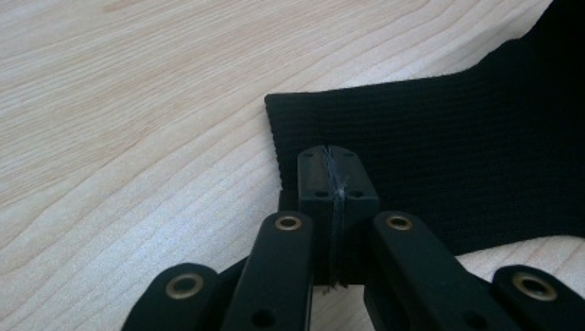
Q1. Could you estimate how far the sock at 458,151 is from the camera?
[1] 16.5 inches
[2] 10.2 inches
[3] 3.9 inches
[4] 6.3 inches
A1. [3] 3.9 inches

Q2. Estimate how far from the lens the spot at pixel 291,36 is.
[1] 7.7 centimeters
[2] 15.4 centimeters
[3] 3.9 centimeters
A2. [2] 15.4 centimeters

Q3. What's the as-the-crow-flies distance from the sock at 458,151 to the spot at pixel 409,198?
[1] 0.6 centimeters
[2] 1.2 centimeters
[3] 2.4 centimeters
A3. [3] 2.4 centimeters

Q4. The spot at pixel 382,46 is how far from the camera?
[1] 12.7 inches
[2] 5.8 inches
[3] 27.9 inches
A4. [2] 5.8 inches

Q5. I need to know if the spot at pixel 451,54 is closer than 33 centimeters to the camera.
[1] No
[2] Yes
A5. [2] Yes

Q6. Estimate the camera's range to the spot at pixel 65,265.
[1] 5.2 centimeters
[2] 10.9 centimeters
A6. [2] 10.9 centimeters

